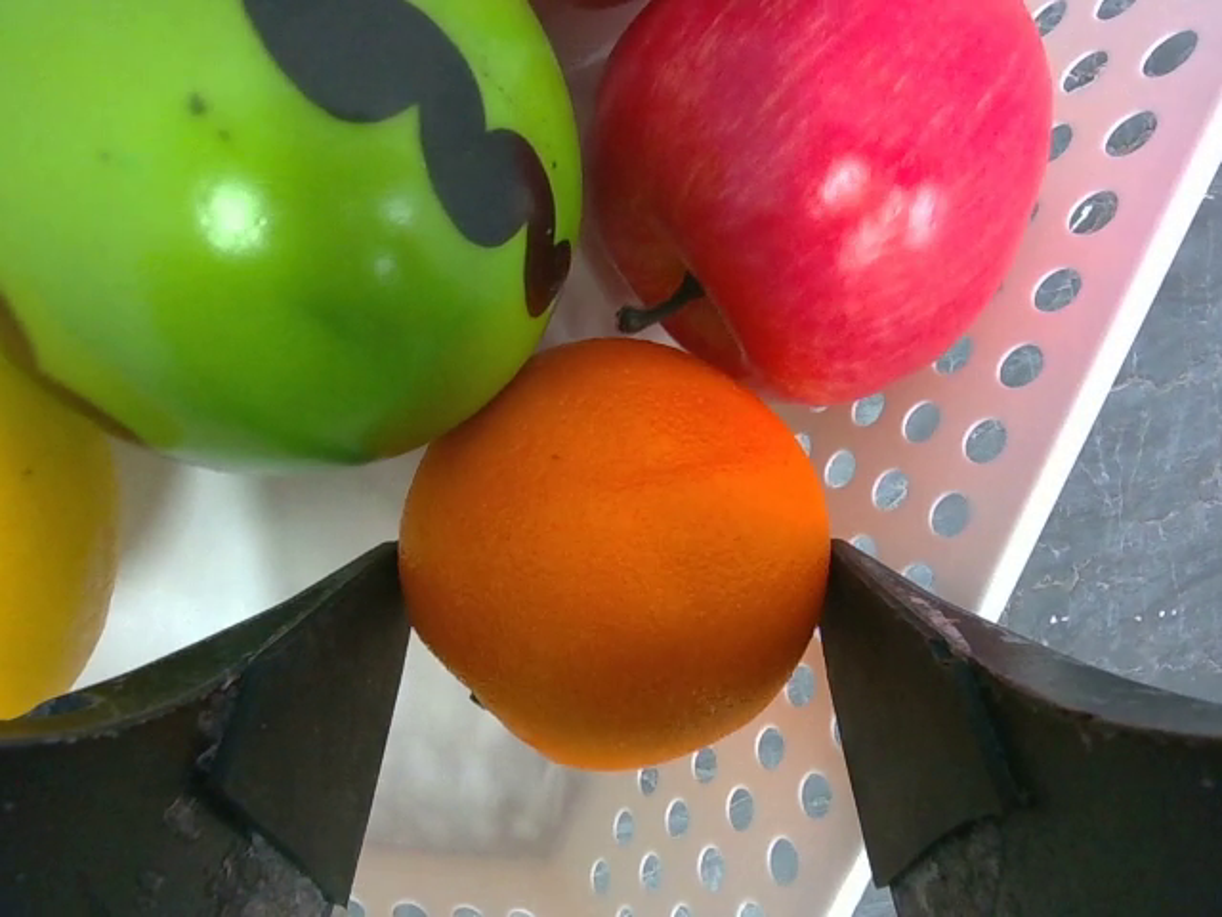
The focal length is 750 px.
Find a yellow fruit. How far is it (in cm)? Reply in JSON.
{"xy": [42, 554], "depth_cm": 10.0}
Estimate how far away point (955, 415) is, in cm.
14.0
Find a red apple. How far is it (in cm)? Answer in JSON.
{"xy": [841, 172], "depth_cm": 10.3}
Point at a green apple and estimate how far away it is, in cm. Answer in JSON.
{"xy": [270, 213], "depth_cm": 7.5}
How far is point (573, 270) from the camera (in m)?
0.168
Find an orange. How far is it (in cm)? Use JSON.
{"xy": [615, 551], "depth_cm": 10.9}
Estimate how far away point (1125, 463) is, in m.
0.258
